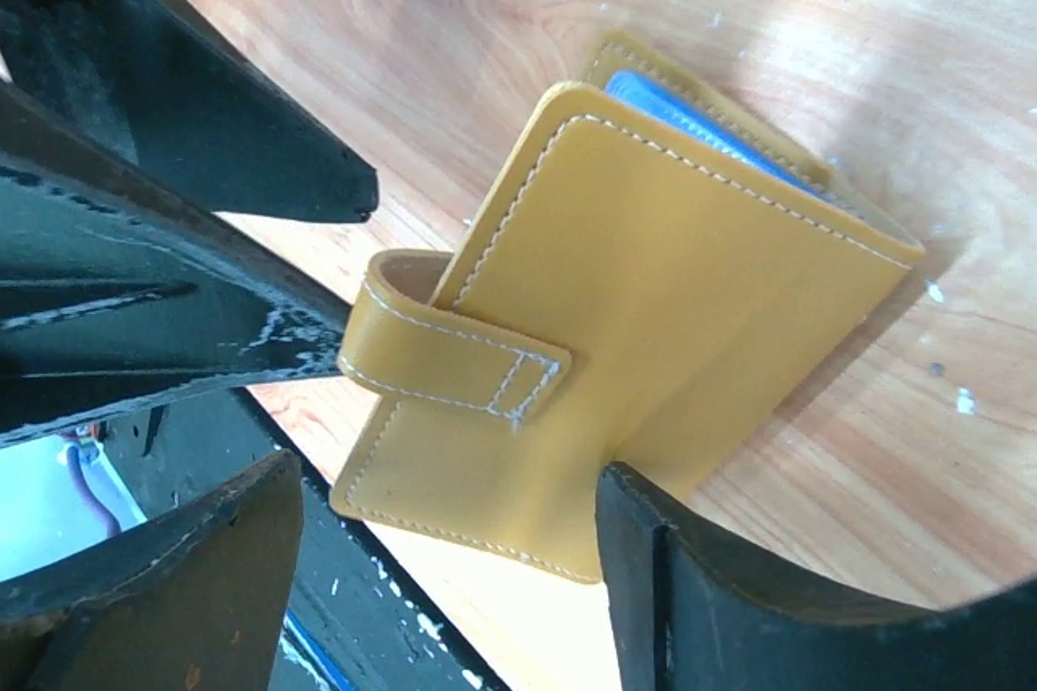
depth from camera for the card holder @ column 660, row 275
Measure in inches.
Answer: 4.6 in
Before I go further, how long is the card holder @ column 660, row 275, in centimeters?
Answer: 11.4 cm
